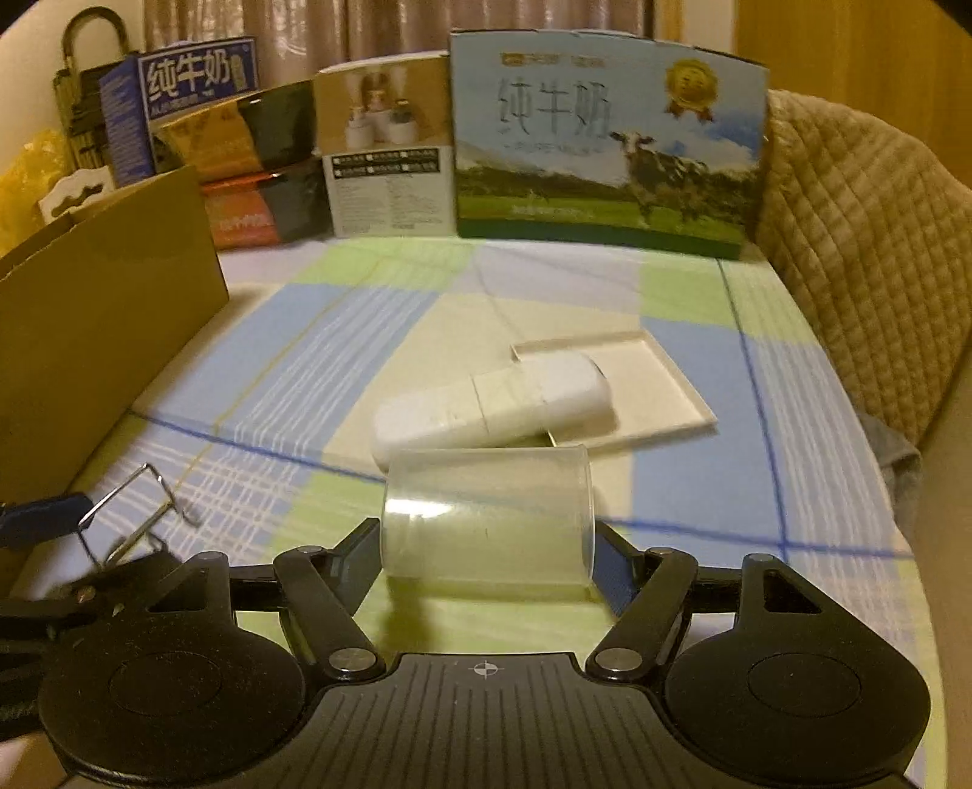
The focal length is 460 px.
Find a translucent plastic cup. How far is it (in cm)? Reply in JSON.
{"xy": [463, 516], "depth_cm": 13.0}
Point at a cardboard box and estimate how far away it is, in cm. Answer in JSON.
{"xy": [102, 294], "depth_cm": 20.6}
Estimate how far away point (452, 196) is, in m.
0.38
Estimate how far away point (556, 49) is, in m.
0.27
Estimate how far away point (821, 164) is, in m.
0.34
